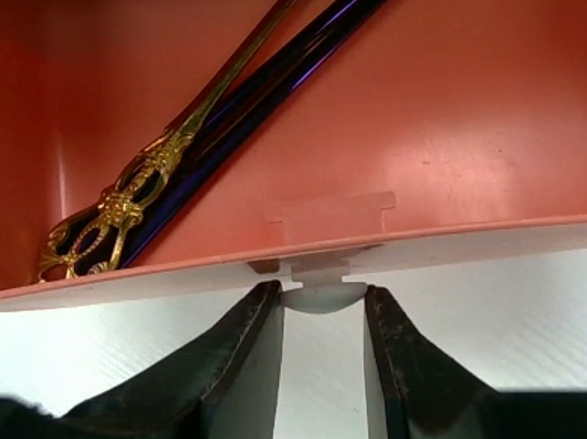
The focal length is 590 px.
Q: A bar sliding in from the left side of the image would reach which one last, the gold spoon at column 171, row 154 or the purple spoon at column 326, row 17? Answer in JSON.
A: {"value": "the purple spoon"}
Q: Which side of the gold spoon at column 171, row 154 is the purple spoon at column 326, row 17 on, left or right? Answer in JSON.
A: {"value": "right"}
